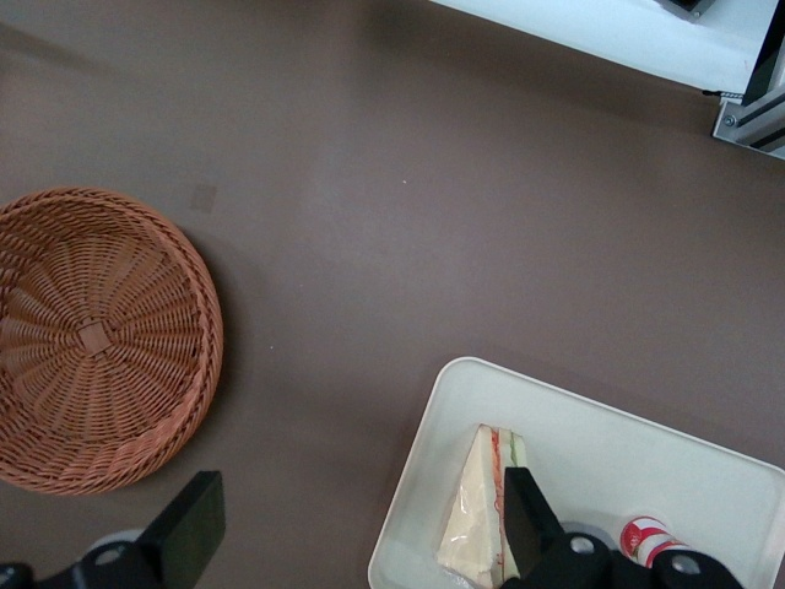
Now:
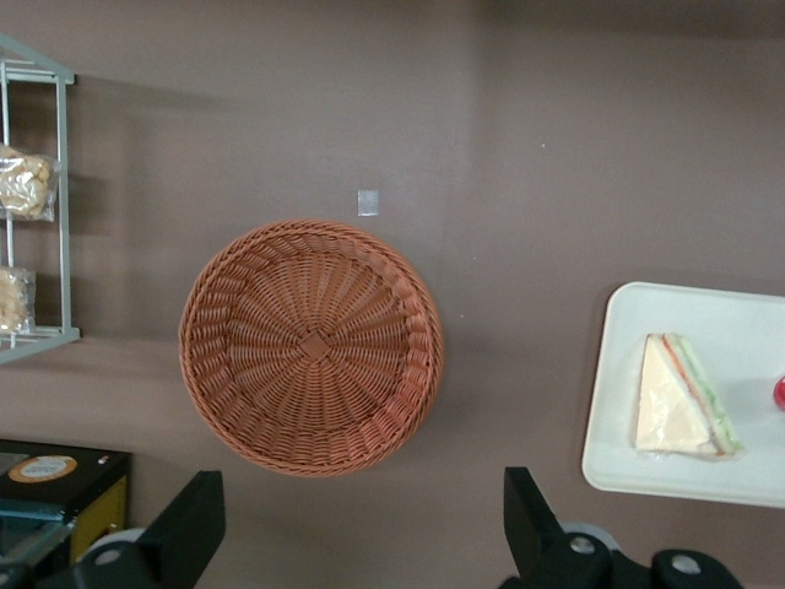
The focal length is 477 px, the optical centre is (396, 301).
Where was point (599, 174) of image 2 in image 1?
[460, 227]
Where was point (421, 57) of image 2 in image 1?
[297, 63]
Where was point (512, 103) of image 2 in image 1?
[381, 131]
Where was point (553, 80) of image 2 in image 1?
[431, 117]
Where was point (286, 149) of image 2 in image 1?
[134, 123]
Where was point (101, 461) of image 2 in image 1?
out of view
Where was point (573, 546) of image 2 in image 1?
on the gripper
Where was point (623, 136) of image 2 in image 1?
[495, 193]
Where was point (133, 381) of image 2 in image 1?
out of view
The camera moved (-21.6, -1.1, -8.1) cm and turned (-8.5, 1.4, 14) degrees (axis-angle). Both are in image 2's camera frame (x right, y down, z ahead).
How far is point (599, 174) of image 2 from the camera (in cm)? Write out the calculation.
Same point in image 1: (460, 227)
Lens distortion: small
With the camera's turn undone = (460, 227) rotated by (8.5, -1.4, -14) degrees = (421, 141)
Parallax in x = 421 - 599 = -178 px
Pixels from centre = 421 - 396 = 25 px
Depth = (focal length · move right - pixels from centre · move ahead) / parallax = (477 · (-21.6) - 25 · (-8.1)) / (-178) = (-10303.2 - (-202.5)) / (-178) = -10100.7 / (-178) = 56.7 cm
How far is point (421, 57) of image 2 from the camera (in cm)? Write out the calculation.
Same point in image 1: (297, 63)
Lens distortion: small
With the camera's turn undone = (297, 63) rotated by (8.5, -1.4, -14) degrees = (206, 2)
Parallax in x = 206 - 421 = -215 px
Pixels from centre = 206 - 396 = -190 px
Depth = (focal length · move right - pixels from centre · move ahead) / parallax = (477 · (-21.6) - (-190) · (-8.1)) / (-215) = (-10303.2 - 1539) / (-215) = -11842.2 / (-215) = 55.1 cm
